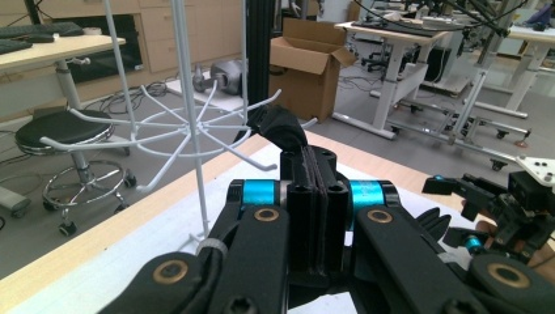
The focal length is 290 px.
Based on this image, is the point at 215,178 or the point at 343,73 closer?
the point at 215,178

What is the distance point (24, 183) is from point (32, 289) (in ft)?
4.74

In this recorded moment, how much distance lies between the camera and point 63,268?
0.37 meters

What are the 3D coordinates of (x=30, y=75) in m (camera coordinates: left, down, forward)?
(1.289, -0.428, 1.472)

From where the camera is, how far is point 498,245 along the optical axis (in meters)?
0.30

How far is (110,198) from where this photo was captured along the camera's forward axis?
134.6cm

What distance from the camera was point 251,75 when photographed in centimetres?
139.1

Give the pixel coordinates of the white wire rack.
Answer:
(190, 123)

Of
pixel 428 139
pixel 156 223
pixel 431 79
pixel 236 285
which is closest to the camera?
pixel 236 285

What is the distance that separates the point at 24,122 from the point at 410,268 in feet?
8.53

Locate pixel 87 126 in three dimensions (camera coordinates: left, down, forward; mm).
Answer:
(744, -121, 1101)

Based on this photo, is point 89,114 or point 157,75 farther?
point 157,75

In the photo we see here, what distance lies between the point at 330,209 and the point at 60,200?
155.4 centimetres

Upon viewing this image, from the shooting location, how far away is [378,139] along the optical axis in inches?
79.38

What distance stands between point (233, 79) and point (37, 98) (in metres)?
1.27

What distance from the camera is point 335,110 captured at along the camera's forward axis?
92.94 inches

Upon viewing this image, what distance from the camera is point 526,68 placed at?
92.87 inches

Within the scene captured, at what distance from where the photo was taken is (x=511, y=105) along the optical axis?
2540 mm
